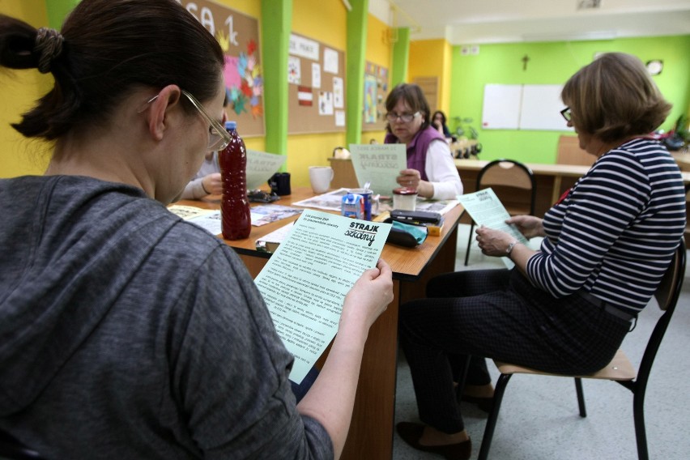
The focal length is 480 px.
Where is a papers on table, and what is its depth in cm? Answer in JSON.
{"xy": [316, 279], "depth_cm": 83.5}
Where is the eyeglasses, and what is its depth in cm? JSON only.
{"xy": [214, 128], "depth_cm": 68.8}
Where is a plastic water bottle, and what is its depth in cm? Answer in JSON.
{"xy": [234, 187], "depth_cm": 106.4}
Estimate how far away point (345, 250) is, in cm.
85.8
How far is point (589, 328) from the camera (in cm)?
101.0
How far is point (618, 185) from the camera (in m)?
0.927
